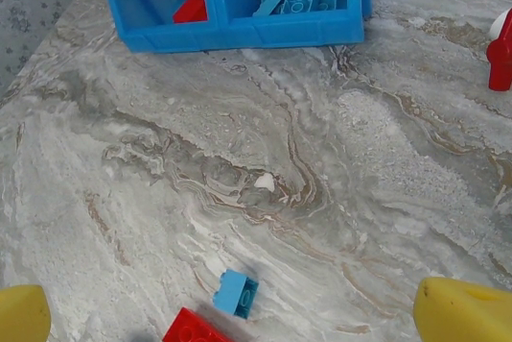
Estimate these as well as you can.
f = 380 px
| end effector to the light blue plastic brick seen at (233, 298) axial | 150mm |
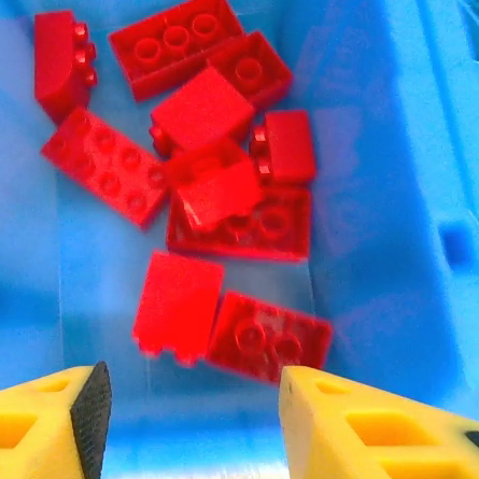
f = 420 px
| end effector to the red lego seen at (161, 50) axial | 163mm |
